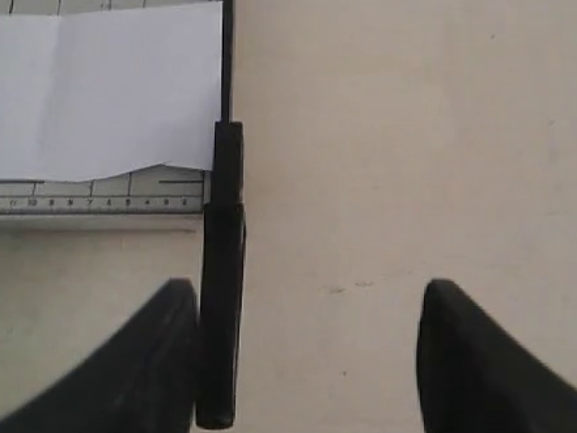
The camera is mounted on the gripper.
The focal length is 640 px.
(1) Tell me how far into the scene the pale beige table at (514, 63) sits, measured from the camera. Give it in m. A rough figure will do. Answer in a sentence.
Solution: The estimated depth of the pale beige table at (514, 63) from the camera is 0.41 meters.
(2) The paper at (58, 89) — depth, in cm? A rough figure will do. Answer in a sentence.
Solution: Measured from the camera, the paper at (58, 89) is 37 centimeters away.
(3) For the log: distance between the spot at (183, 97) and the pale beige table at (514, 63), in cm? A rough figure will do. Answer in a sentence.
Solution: A string stretched from the spot at (183, 97) to the pale beige table at (514, 63) would measure 22 centimeters.
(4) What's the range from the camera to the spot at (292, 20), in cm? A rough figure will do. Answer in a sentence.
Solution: The spot at (292, 20) lies at roughly 42 centimeters from the camera.
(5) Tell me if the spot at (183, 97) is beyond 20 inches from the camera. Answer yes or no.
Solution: No
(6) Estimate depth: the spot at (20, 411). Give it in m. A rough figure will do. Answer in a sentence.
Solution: The spot at (20, 411) appears at a camera distance of 0.08 meters.
